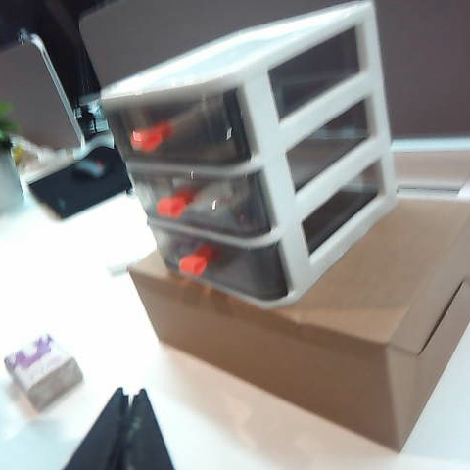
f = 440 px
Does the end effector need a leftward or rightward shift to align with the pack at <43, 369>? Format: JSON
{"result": "left"}
